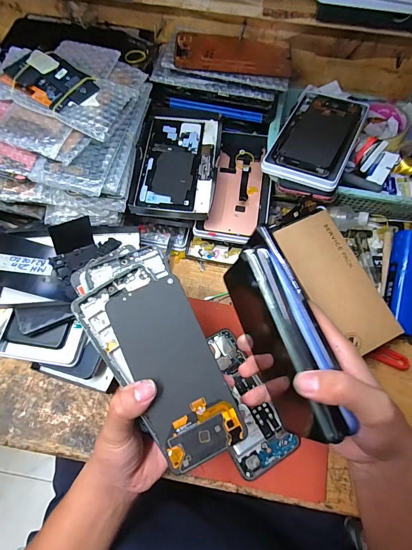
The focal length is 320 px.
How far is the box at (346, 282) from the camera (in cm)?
38.6
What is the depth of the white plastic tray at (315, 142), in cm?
45.7
